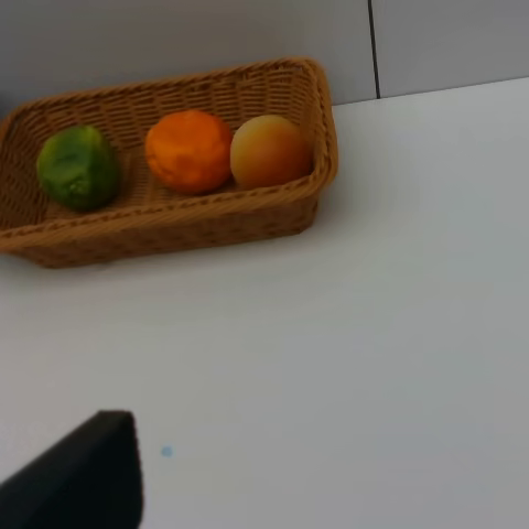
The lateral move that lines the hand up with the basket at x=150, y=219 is fifteen centimetres to the left.
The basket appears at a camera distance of forty-nine centimetres.
